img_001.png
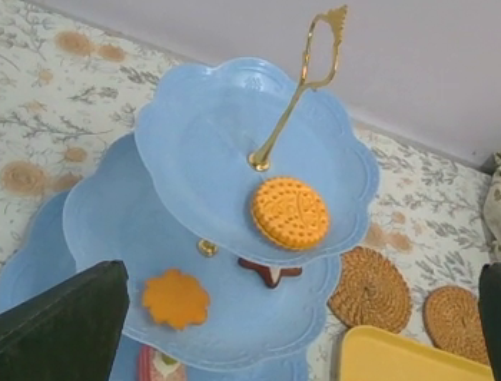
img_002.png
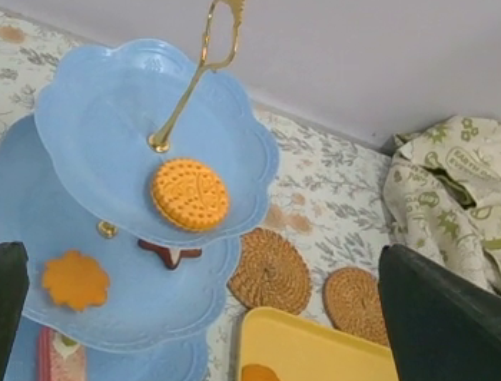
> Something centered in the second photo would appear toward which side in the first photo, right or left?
right
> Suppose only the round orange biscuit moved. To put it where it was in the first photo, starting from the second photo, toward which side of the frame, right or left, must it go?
right
